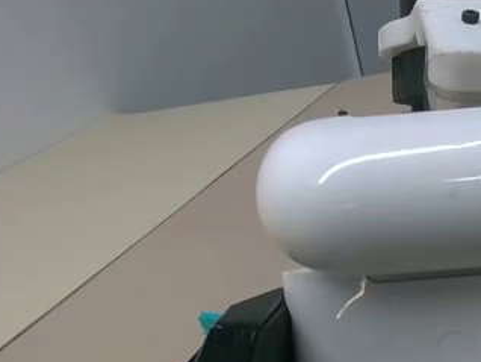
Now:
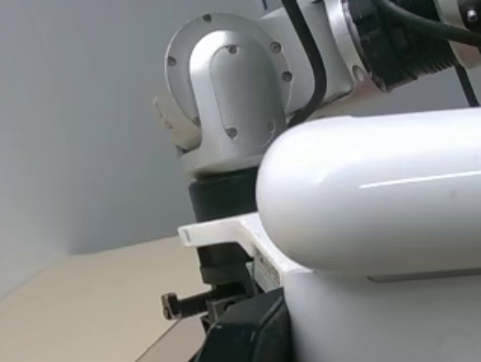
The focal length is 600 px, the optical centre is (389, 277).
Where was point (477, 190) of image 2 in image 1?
moved
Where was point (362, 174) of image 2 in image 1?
moved
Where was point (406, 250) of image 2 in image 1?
moved
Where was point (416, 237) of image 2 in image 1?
moved
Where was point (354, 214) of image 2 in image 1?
moved
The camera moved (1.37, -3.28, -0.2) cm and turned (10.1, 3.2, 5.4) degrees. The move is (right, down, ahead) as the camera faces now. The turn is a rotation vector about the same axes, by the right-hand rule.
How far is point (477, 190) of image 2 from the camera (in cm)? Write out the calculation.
Match in image 1: it moved, so can't triangulate
Estimated depth ≈ 7.3 cm
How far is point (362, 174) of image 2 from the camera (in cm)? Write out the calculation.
Match in image 1: it moved, so can't triangulate
Estimated depth ≈ 7.3 cm
